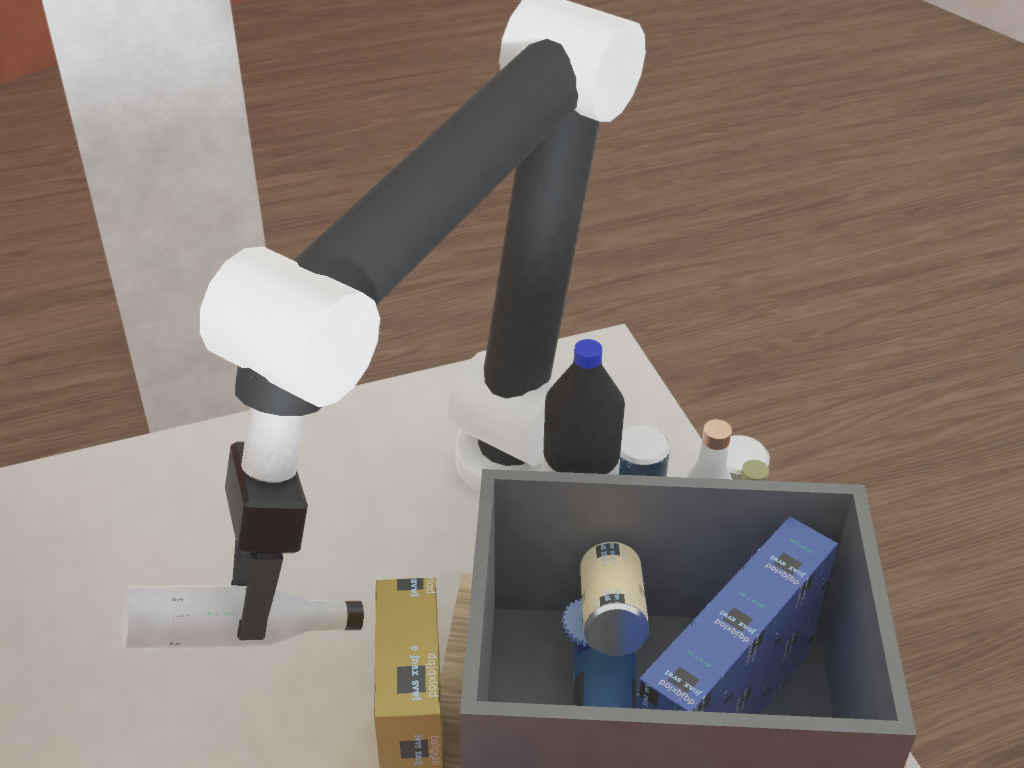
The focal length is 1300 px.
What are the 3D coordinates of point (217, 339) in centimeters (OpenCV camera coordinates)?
(-25.9, -3.9, 114.6)

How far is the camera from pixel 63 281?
2.94 metres

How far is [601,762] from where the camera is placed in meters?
1.19

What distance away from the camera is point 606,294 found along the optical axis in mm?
2923

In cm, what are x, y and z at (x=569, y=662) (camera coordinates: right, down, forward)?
(6.4, 31.1, 145.3)

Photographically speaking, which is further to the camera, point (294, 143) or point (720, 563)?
point (294, 143)

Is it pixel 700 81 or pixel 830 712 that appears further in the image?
pixel 700 81

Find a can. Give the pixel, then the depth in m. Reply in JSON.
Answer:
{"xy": [613, 599], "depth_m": 1.310}

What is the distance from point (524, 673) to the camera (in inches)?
56.75

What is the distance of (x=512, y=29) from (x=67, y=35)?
928 millimetres

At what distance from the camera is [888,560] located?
2.36 meters

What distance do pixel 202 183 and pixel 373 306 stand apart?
1.18 m

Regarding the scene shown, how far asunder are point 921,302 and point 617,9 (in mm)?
1532

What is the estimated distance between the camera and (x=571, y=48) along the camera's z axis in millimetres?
1343

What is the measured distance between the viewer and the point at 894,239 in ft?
10.13

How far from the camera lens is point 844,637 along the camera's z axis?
136.4cm

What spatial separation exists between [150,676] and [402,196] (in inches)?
24.55
